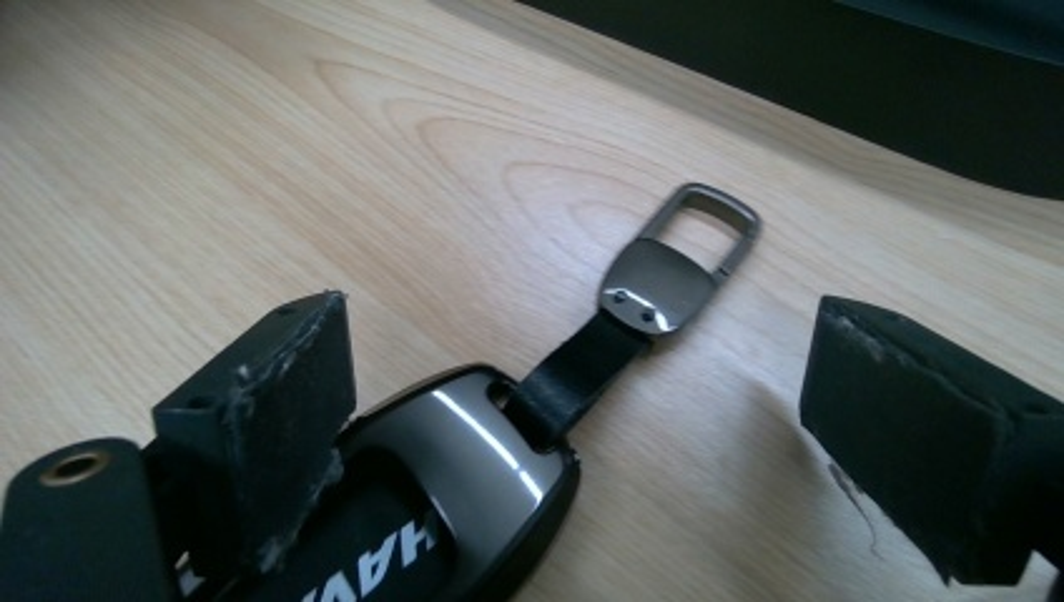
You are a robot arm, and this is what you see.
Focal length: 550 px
1. How wide does the hand have to open to take the silver carabiner key clip at x=656, y=292? I need it in inches.
0.8
